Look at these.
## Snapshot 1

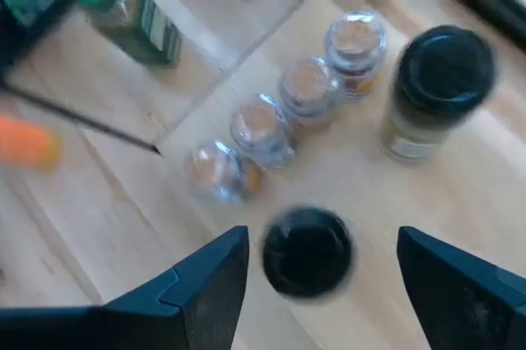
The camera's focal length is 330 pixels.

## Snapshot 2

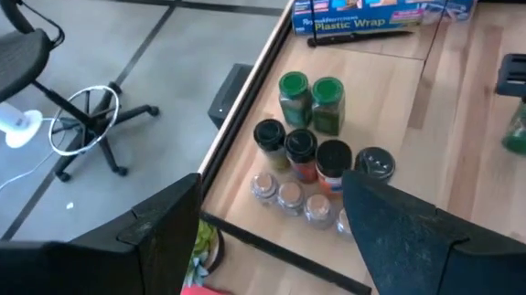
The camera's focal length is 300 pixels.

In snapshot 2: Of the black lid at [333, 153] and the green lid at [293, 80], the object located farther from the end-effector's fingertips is the green lid.
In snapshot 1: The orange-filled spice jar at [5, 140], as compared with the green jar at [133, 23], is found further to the left in the image.
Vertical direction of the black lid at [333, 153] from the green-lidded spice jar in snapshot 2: down
